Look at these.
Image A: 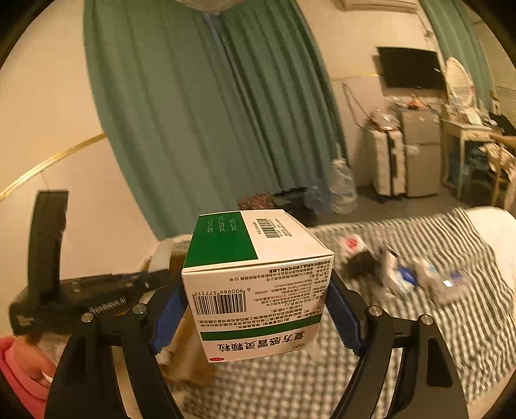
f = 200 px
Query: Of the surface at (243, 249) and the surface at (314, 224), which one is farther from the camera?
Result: The surface at (314, 224)
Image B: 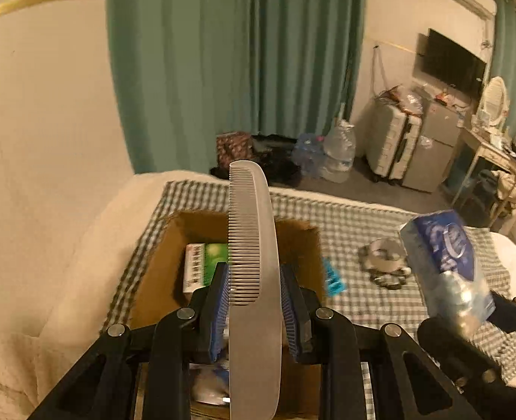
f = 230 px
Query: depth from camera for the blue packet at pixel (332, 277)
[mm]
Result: 415 mm
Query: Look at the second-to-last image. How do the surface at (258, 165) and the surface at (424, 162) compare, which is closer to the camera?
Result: The surface at (424, 162)
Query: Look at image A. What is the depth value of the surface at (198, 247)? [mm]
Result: 98 mm
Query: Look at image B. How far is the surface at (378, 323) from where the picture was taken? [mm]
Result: 352 mm
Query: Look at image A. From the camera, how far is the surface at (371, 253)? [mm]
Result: 429 mm
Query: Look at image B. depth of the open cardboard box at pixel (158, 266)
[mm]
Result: 282 mm
